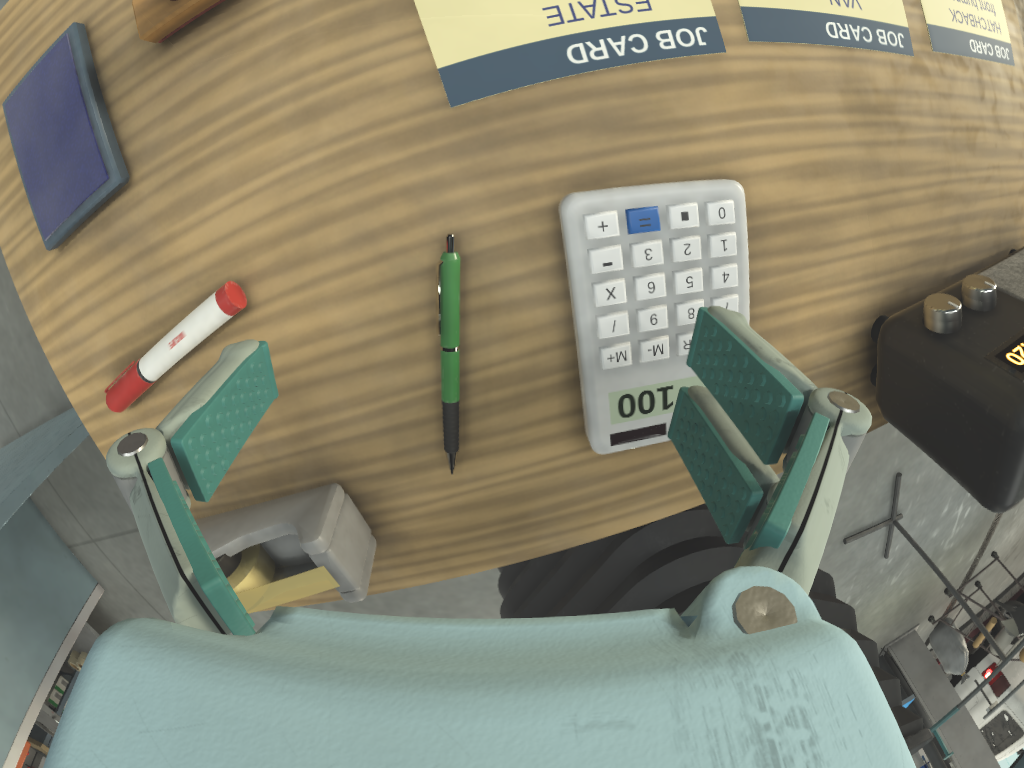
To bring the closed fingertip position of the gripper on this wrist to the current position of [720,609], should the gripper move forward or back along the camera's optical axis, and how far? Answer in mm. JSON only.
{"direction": "back", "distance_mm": 89}

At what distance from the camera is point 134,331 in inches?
8.92

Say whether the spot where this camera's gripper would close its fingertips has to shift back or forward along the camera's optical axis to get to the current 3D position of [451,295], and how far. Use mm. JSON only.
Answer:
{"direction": "forward", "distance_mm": 98}

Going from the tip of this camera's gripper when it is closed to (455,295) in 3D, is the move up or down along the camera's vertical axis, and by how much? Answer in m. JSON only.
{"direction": "up", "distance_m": 0.040}

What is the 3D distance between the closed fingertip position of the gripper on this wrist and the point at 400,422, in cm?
15.2

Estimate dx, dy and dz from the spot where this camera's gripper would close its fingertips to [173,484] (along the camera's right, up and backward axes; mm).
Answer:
(-53, -22, 60)

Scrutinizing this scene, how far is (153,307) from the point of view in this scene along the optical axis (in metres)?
0.222

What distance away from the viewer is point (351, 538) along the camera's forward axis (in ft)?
0.887

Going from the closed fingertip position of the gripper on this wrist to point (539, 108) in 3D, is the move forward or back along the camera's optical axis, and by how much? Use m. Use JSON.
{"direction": "forward", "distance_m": 0.069}

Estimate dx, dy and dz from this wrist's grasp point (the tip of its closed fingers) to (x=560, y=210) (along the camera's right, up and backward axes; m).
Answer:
(0.033, 0.080, -0.086)

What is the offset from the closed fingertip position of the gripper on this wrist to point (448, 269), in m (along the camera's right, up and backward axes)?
(-0.021, 0.052, -0.092)

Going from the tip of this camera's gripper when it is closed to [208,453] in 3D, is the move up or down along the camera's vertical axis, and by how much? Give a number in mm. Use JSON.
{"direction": "down", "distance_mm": 19}

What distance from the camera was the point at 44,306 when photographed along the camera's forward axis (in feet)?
0.684

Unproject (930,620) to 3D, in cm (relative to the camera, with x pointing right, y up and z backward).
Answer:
(380.0, -214.7, -267.4)

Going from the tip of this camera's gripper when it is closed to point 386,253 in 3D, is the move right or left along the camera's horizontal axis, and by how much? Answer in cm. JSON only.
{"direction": "left", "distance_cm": 5.4}

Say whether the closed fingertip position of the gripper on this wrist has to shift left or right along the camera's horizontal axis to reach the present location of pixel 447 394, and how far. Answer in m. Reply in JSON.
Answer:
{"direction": "left", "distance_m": 0.025}

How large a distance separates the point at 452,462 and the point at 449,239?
0.129 m

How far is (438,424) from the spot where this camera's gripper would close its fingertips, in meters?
0.147
